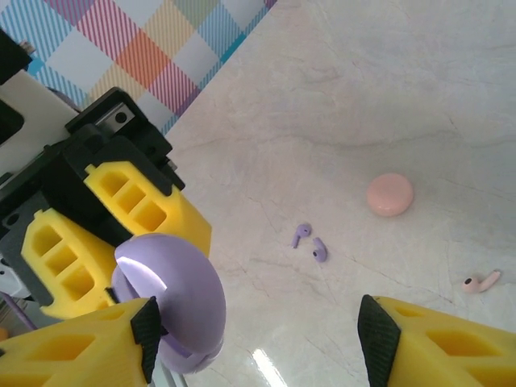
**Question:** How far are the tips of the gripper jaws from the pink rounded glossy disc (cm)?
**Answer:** 29.2 centimeters

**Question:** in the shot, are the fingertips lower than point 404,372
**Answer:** No

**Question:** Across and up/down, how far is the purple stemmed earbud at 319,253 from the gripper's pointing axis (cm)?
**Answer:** Right 7.2 centimeters, down 14.8 centimeters

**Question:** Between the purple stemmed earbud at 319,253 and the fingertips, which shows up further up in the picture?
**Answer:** The purple stemmed earbud at 319,253

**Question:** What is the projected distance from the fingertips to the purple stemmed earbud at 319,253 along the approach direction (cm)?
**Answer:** 22.8 centimeters

